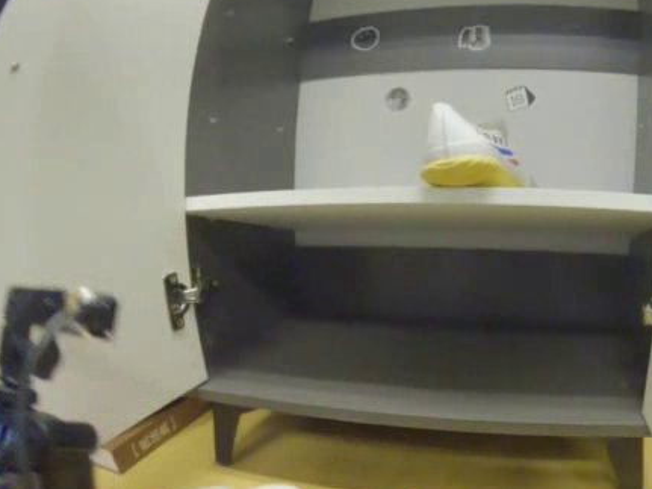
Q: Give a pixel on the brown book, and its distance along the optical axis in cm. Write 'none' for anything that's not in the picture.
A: (150, 433), 63.6 centimeters
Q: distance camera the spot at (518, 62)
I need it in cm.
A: About 59.6 centimeters
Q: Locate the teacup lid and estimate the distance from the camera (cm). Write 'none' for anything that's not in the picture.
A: none
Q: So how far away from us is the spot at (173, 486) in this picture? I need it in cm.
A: About 55.2 centimeters
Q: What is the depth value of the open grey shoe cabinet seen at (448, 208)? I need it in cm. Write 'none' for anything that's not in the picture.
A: About 41.9 centimeters
